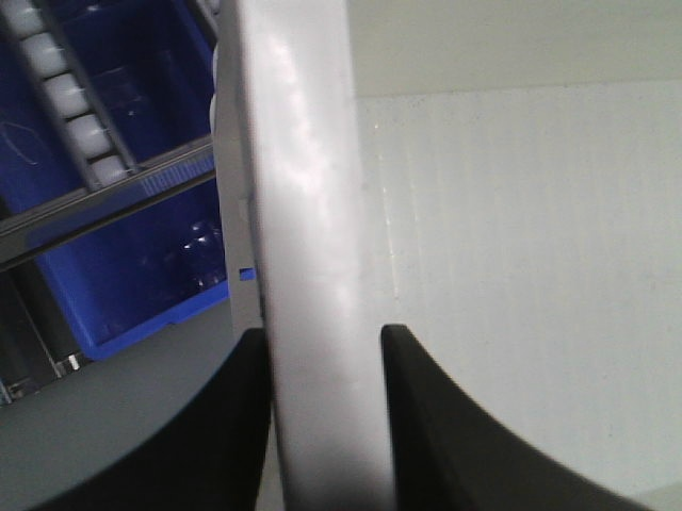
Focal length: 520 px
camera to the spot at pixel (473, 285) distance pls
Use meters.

0.311m

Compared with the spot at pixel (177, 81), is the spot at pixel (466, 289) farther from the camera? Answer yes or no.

No

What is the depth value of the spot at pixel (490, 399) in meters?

0.295m

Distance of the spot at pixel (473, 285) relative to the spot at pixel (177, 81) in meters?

0.683m

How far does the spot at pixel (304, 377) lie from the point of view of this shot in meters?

0.093m

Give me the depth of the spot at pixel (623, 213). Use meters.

0.339m

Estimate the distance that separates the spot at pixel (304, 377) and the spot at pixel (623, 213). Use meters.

0.315m

